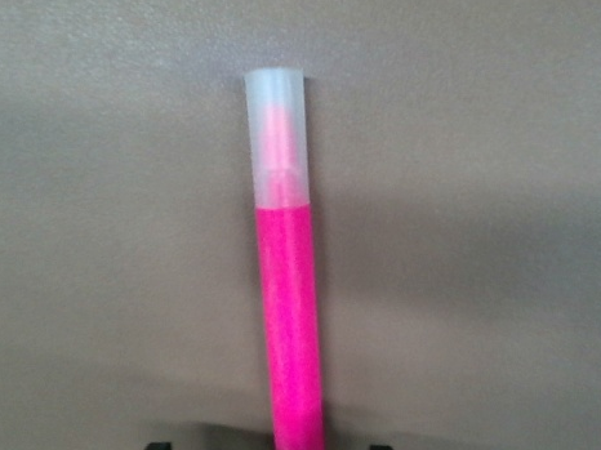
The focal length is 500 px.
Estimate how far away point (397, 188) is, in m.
0.139
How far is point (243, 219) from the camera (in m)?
0.145
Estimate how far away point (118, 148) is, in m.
0.142
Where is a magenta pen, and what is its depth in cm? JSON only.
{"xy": [274, 89], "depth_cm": 12.2}
